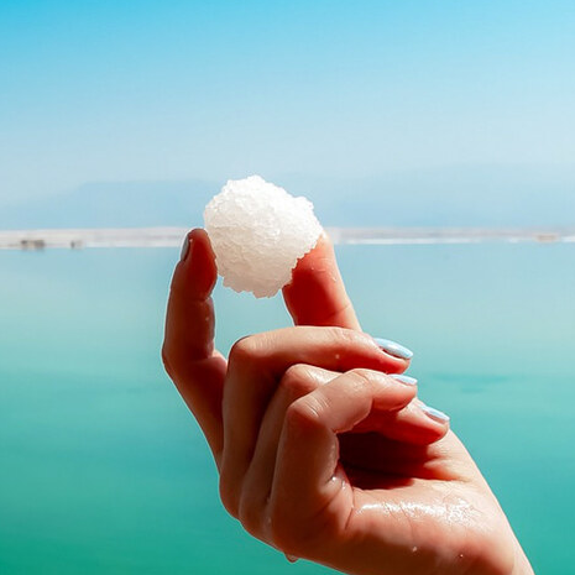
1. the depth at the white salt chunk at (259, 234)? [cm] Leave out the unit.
44.4
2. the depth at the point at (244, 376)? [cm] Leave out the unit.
35.6
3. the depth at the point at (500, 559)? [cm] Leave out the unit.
37.0
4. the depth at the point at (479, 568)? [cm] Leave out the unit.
36.7
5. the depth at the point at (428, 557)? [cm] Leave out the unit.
35.9
